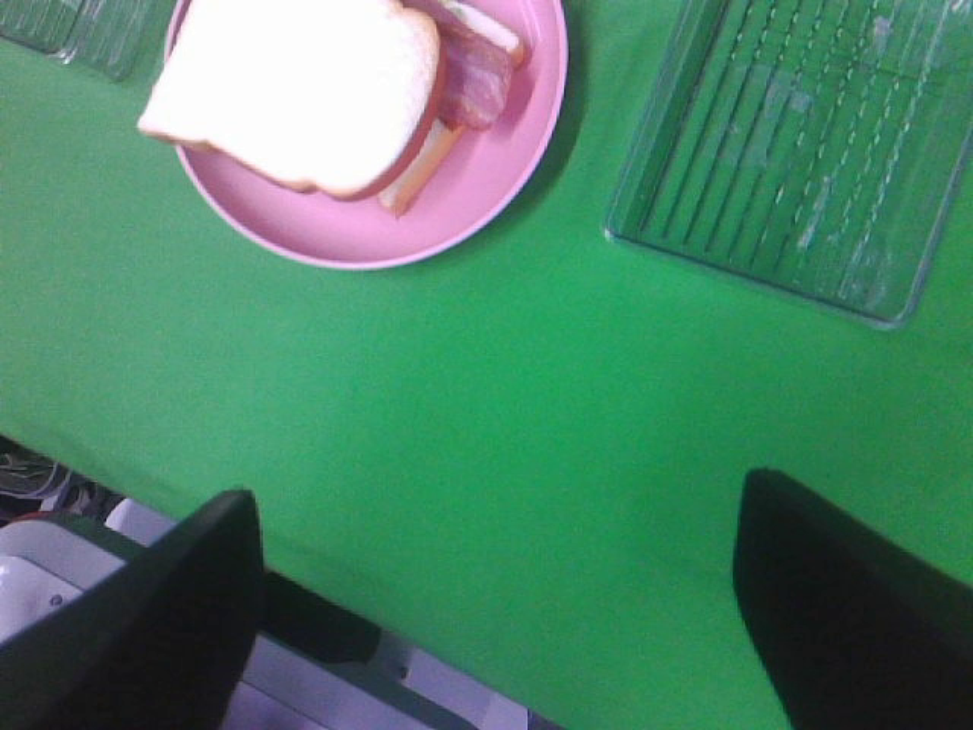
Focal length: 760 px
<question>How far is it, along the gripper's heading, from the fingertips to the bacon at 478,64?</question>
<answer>286mm.</answer>
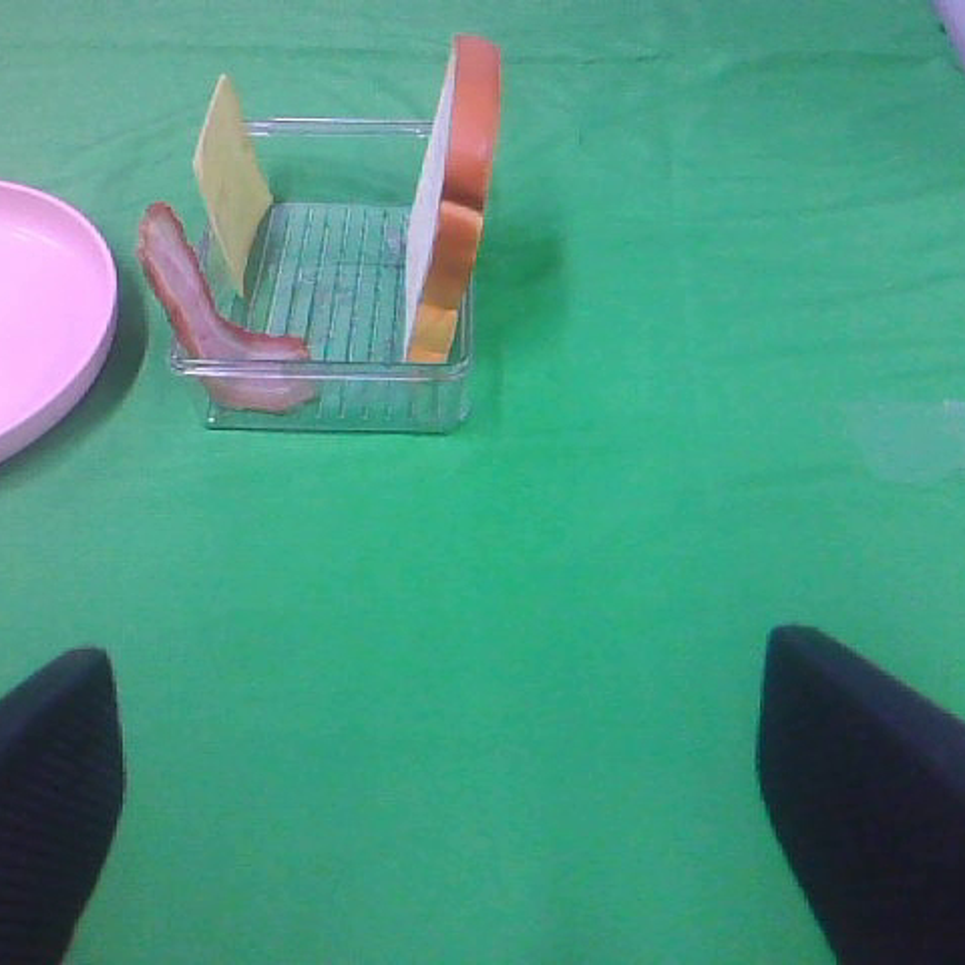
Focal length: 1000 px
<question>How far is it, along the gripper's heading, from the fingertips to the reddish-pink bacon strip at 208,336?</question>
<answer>335mm.</answer>
